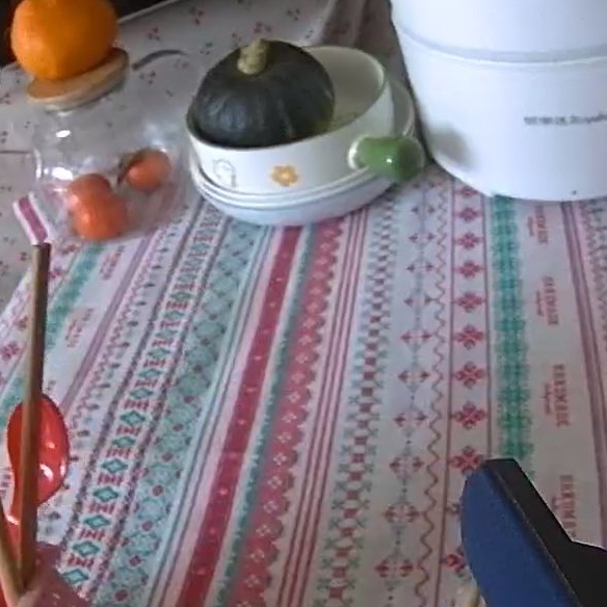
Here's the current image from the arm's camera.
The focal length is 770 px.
1. If the camera wanted to lean toward the white lidded pot at [548, 46], which way would it lean, left or right?
Right
2. To push the white lidded pot at [548, 46] off the farther of the photo's left and right edges, which side of it do I poke, left or right?
Right
